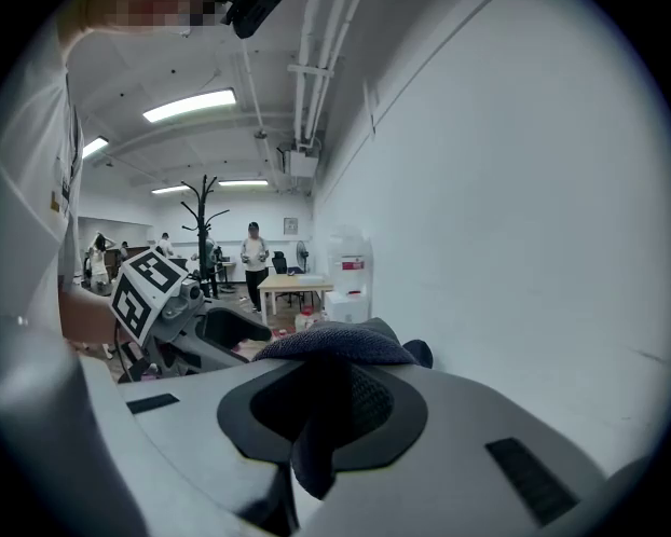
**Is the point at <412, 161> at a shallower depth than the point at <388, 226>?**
Yes

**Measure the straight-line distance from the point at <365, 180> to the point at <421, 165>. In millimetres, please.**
683 millimeters

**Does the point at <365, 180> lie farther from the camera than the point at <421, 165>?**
Yes

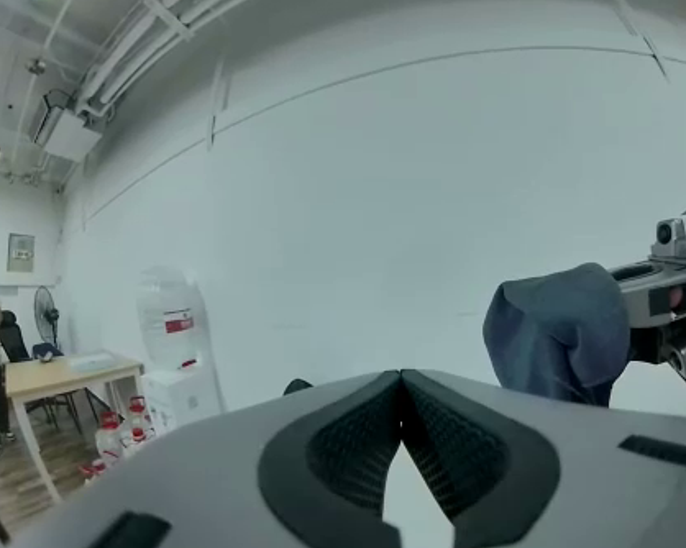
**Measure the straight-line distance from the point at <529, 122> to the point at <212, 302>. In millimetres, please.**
1678 millimeters

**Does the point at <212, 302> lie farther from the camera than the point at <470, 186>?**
Yes

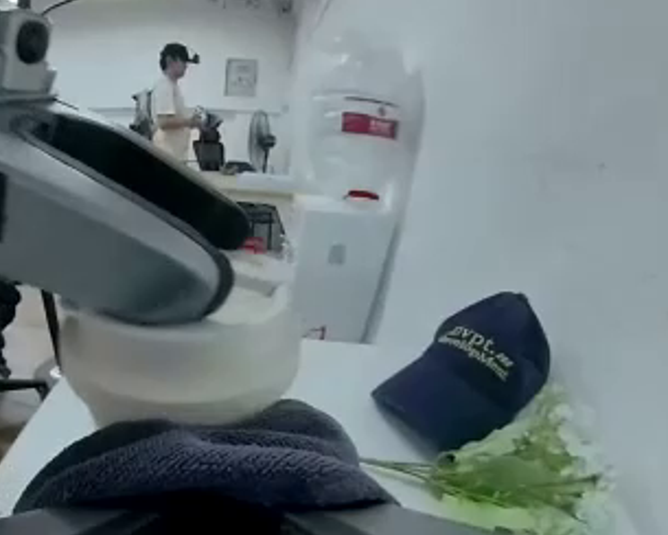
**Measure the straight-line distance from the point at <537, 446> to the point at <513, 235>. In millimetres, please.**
427 millimeters

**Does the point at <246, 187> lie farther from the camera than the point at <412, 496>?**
Yes

